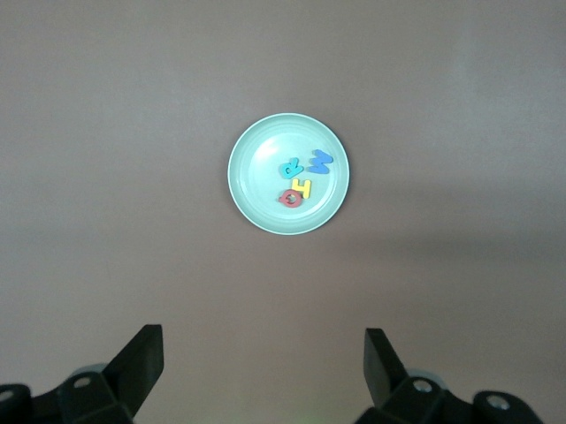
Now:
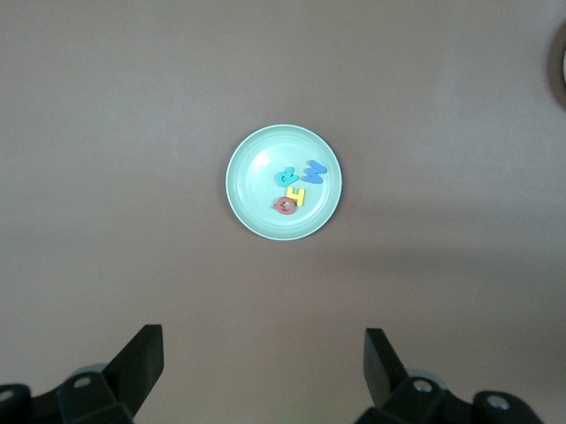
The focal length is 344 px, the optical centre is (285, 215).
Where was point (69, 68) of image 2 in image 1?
[64, 65]
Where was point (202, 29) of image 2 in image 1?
[196, 16]
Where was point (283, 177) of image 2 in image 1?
[287, 169]
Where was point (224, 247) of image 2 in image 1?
[229, 244]
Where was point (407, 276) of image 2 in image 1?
[422, 269]
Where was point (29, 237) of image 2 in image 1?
[35, 238]
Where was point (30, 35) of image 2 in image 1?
[23, 33]
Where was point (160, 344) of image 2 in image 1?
on the gripper
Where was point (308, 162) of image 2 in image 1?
[313, 152]
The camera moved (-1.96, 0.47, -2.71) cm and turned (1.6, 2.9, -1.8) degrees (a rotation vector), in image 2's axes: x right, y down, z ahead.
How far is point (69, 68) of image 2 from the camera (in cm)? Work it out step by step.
Match in image 1: (64, 65)
Lens distortion: small
With the camera's turn undone = (64, 65) rotated by (-1.6, -2.9, 1.8) degrees = (46, 64)
Disparity in x = 46 - 69 = -23 px
Pixels from centre = 46 - 285 = -239 px
Depth = (focal length * move right - pixels from centre * move ahead) / disparity = (344 * (-1.96) - (-239) * (-2.71)) / (-23) = (-674.24 - 647.69) / (-23) = -1321.93 / (-23) = 57.5 cm
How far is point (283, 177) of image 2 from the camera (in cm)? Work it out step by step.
Match in image 1: (287, 169)
Lens distortion: small
With the camera's turn undone = (287, 169) rotated by (-1.6, -2.9, 1.8) degrees = (271, 179)
Disparity in x = 271 - 283 = -12 px
Pixels from centre = 271 - 285 = -14 px
Depth = (focal length * move right - pixels from centre * move ahead) / disparity = (344 * (-1.96) - (-14) * (-2.71)) / (-12) = (-674.24 - 37.94) / (-12) = -712.18 / (-12) = 59.3 cm
